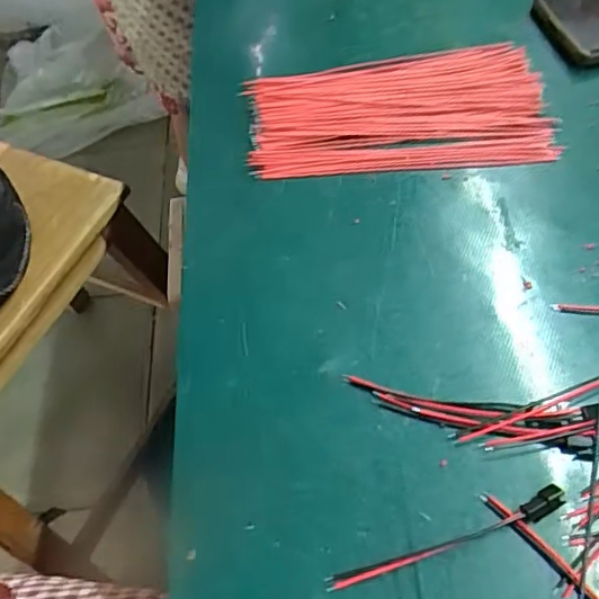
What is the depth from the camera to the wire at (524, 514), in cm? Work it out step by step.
Edge pixels: (327, 590), (562, 491)
Actual span across the view ≈ 10.5 cm
Span in the image = √((562 - 327)² + (590 - 491)²) = 255 px
Focal length ≈ 630 px
Depth = focal length × actual span / span in the image = 630 × 10.5 / 255 = 25.9 cm
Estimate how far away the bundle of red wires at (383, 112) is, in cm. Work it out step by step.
Edge pixels: (250, 139), (555, 120)
Actual span across the view ≈ 19.0 cm
Span in the image = √((555 - 250)² + (139 - 120)²) = 306 px
Depth = focal length × actual span / span in the image = 630 × 19.0 / 306 = 39.1 cm
